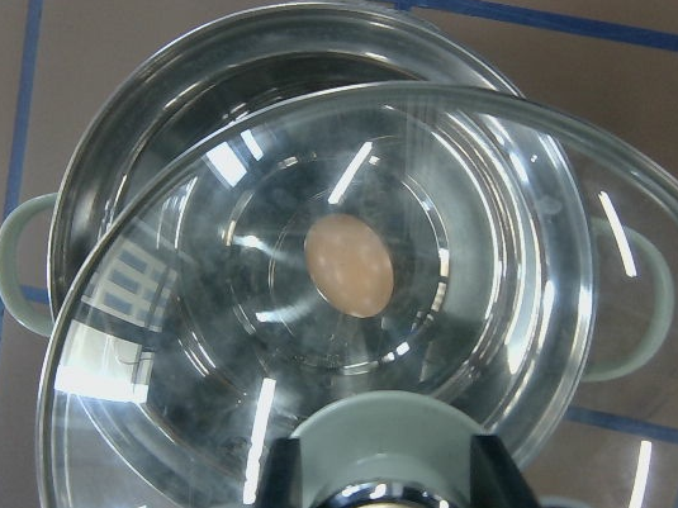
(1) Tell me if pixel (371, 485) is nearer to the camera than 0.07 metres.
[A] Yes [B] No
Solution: [B] No
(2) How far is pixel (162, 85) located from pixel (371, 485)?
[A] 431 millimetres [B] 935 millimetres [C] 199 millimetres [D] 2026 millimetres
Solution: [C] 199 millimetres
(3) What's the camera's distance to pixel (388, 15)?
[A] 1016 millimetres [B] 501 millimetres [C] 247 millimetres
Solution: [C] 247 millimetres
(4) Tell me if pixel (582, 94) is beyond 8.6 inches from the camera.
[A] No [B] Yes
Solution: [B] Yes
